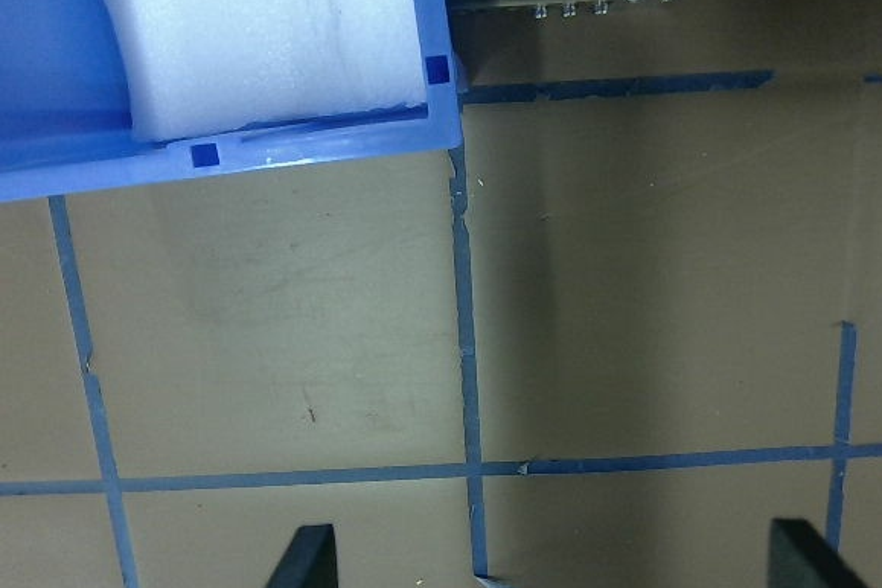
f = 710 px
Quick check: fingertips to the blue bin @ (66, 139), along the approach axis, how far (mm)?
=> Still 183 mm.
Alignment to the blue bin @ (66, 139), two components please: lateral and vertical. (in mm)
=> 214 mm left and 106 mm up in the end effector's frame.
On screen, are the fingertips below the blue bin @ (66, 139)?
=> Yes.
